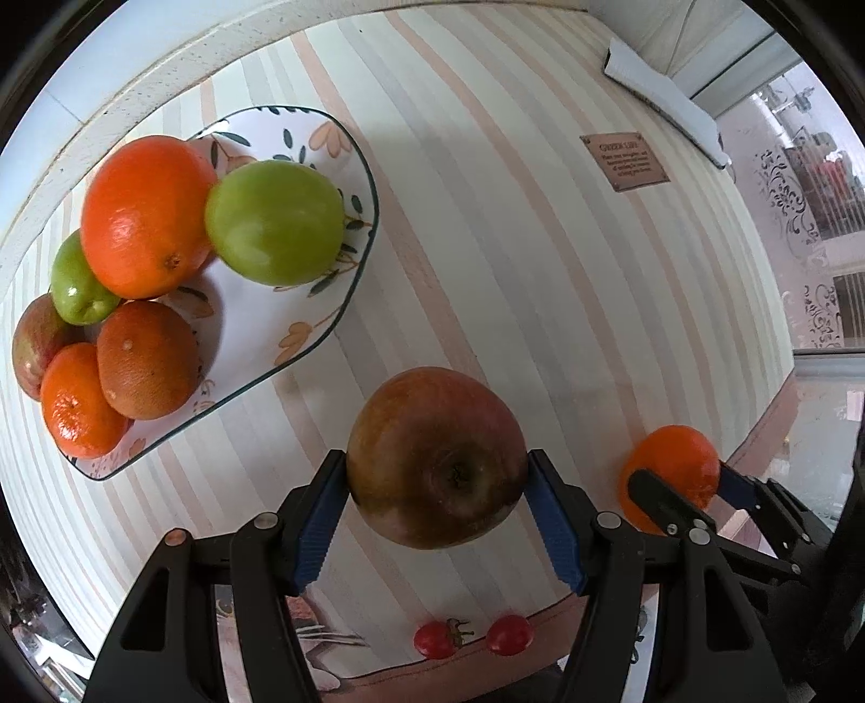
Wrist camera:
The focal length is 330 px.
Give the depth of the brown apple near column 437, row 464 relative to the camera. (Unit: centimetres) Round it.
~9 centimetres
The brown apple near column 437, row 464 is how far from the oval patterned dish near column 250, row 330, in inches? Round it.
~4 inches
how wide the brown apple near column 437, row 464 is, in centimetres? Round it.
~6 centimetres
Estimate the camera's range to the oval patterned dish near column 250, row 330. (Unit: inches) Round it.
~6 inches
